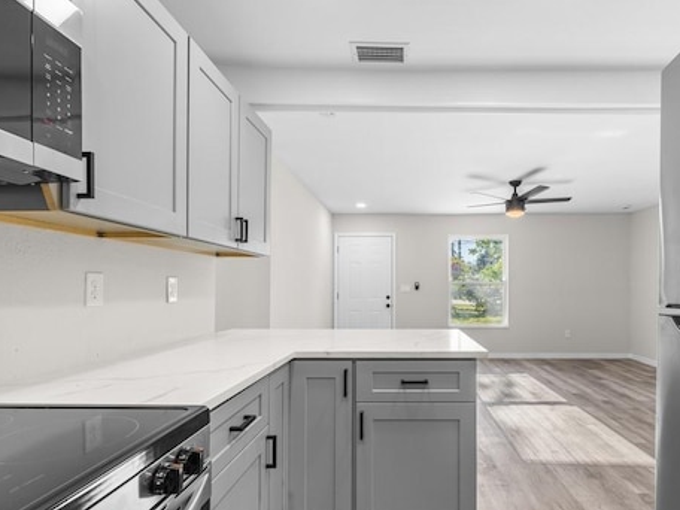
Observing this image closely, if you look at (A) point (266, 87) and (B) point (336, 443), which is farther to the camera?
(A) point (266, 87)

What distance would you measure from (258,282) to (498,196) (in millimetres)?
3701

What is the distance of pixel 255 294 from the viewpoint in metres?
4.22

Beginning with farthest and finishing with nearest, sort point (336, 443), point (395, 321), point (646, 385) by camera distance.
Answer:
point (395, 321) > point (646, 385) > point (336, 443)

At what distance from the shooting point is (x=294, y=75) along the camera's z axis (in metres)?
3.04

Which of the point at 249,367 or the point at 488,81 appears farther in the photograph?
the point at 488,81

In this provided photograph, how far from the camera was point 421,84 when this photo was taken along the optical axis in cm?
297

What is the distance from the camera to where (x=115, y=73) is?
1.40 m

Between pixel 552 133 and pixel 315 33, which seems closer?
pixel 315 33

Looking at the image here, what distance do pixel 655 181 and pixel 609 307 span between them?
308cm

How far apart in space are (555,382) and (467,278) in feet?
8.95

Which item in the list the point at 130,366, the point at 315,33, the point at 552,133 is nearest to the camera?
the point at 130,366

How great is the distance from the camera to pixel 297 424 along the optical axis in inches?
80.4

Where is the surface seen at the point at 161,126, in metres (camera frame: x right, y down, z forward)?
(-0.57, -0.41, 1.64)

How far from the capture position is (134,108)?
58.5 inches

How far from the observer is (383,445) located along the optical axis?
6.64 ft

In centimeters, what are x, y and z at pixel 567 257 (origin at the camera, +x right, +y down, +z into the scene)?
(386, 4, 784)

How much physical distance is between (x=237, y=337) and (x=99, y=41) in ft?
5.22

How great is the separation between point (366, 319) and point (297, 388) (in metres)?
6.22

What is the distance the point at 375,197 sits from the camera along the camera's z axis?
678cm

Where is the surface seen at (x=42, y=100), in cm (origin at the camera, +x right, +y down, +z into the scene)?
(-61, -32, 109)

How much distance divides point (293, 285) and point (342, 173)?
137 centimetres

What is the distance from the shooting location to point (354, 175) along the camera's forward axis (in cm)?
549
